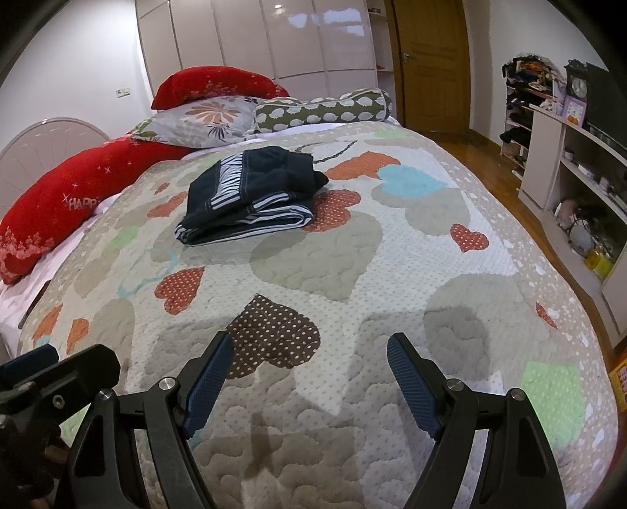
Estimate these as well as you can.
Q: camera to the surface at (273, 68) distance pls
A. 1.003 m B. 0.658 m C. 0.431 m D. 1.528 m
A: D. 1.528 m
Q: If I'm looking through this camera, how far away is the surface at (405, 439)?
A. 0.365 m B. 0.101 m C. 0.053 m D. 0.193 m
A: B. 0.101 m
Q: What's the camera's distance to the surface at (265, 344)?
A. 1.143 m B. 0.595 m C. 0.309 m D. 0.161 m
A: D. 0.161 m
